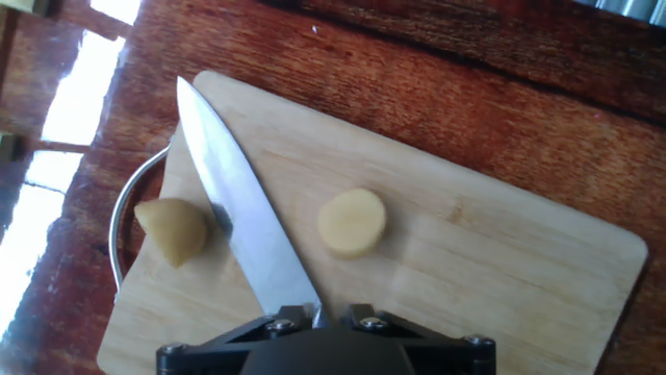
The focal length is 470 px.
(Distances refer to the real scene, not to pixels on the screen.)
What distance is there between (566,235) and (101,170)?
337 millimetres

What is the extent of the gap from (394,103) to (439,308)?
149 millimetres

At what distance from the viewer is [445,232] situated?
326 mm

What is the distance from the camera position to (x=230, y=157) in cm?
32.8

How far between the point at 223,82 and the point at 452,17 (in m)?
0.167

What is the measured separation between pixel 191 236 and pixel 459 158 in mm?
194

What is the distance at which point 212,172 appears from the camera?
0.330m

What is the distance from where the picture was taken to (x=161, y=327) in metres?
0.343

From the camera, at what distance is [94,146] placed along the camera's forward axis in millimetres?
351

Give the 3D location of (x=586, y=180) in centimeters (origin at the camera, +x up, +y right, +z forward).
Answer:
(0.2, 17.8, 33.7)

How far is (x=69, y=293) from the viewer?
360 millimetres

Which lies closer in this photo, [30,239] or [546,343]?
[546,343]

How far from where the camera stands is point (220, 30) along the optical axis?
0.340 metres

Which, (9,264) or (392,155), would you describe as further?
(9,264)

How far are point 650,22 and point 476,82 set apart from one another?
0.413ft

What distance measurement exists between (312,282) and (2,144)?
9.65 inches

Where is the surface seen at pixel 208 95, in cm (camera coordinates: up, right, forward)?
(6.1, -8.9, 32.7)

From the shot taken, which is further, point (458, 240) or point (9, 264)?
point (9, 264)

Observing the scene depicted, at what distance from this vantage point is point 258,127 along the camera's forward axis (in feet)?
1.073

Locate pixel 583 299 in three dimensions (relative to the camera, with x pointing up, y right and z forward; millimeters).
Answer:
(-80, 170, 326)

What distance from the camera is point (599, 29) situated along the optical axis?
328 mm
